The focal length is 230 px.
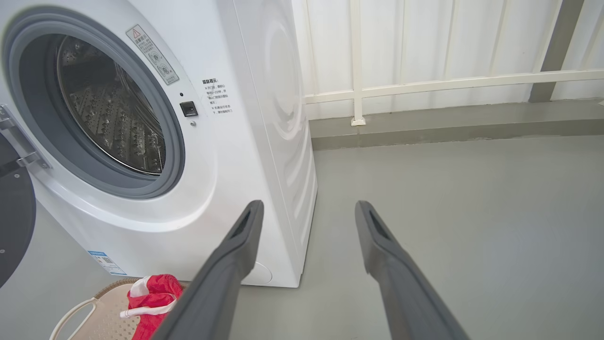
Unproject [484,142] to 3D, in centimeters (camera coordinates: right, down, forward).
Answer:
(83.3, -11.5, 102.5)

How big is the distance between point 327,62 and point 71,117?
967 mm

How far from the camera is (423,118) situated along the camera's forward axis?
1.159m

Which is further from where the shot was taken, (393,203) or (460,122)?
(460,122)

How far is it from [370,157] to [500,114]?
0.661m

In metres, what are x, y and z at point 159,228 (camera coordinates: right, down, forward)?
(-0.314, 0.136, 0.508)

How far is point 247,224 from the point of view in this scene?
0.086 meters

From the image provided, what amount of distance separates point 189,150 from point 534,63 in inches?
57.74

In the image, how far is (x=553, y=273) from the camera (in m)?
0.491

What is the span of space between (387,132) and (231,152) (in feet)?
3.013

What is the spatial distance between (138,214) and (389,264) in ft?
1.963

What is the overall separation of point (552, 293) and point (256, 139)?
68.8 cm

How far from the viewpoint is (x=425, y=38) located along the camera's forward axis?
40.14 inches

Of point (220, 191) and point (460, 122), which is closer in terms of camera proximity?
point (220, 191)

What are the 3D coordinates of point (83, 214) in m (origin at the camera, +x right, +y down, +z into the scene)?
(-0.509, 0.110, 0.522)

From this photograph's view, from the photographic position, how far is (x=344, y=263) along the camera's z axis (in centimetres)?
61.9

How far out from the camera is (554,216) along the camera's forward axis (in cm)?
61.9

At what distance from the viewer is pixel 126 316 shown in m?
0.419

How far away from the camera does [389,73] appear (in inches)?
43.96

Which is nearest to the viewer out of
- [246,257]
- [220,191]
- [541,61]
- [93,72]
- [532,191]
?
[246,257]

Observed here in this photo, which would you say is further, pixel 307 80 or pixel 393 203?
pixel 307 80

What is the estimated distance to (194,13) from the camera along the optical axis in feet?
0.882

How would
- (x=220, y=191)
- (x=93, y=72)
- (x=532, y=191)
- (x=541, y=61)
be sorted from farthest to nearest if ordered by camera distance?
(x=541, y=61) > (x=532, y=191) > (x=93, y=72) > (x=220, y=191)
